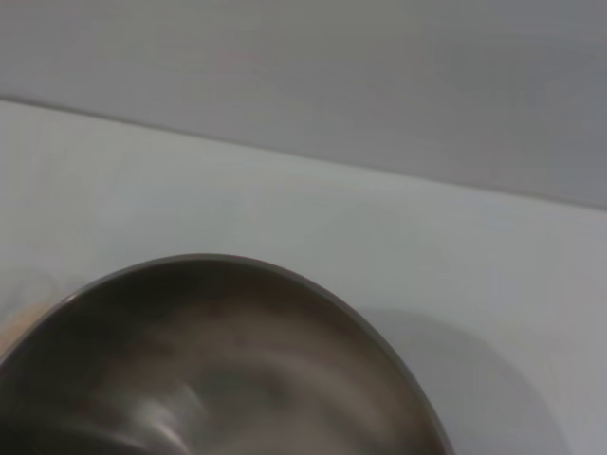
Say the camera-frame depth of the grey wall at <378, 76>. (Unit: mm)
about 341 mm

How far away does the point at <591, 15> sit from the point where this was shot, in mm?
about 254 mm

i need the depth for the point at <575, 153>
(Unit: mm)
about 327 mm

